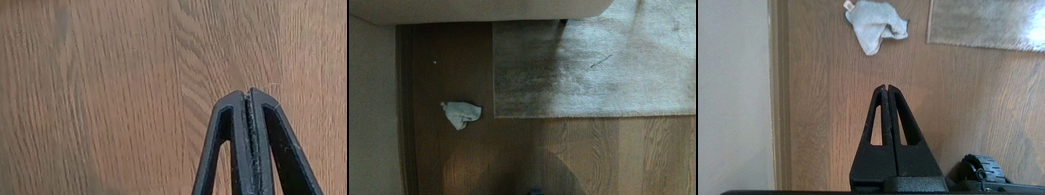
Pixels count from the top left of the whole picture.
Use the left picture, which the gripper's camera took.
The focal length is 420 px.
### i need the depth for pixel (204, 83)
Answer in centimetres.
In this image, the depth of pixel (204, 83) is roughly 52.6 cm.

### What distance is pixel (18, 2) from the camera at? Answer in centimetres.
In camera coordinates, pixel (18, 2) has a depth of 54.0 cm.

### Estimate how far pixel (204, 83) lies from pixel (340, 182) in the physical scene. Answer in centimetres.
Measured point to point, pixel (340, 182) and pixel (204, 83) are 21.7 cm apart.

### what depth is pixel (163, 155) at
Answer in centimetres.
The camera sees pixel (163, 155) at a depth of 54.6 cm.

